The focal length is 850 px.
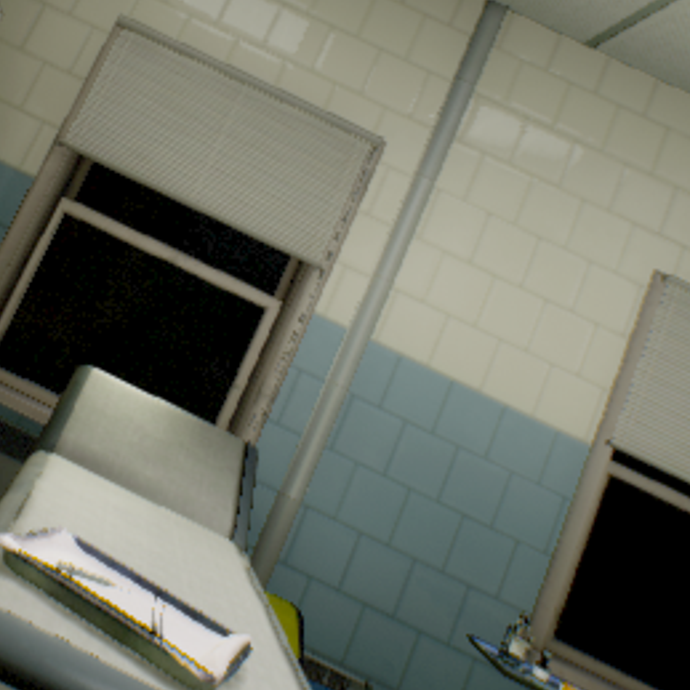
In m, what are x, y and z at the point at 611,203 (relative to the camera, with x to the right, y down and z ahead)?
(1.19, -0.70, 4.18)

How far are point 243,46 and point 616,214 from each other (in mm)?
1879

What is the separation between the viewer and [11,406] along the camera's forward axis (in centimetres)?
346

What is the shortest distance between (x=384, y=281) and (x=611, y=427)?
1.17 metres

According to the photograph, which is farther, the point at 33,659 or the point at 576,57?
the point at 576,57

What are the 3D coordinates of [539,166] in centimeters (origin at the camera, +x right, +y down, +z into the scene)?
(88, -86, 409)

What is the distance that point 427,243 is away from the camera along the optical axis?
3975 millimetres

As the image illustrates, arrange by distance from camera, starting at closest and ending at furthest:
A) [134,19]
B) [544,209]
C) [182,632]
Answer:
[182,632] < [134,19] < [544,209]

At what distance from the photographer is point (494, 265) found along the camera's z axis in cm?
405

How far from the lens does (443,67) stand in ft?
13.0

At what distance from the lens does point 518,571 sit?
13.5 ft

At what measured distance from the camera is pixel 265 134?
12.3 feet

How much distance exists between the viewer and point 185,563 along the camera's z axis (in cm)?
240

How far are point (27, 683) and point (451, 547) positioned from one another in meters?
2.80

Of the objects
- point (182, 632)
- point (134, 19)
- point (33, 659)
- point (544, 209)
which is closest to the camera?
point (33, 659)

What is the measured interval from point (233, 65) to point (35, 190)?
107 centimetres

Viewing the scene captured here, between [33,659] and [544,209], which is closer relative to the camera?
[33,659]

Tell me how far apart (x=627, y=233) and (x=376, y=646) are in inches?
83.1

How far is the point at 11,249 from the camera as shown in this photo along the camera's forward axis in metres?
3.50

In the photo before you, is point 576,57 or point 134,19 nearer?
point 134,19

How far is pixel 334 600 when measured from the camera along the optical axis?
393cm

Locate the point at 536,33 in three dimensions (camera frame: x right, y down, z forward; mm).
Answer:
(904, -1503, 4072)

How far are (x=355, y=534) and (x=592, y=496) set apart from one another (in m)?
1.04
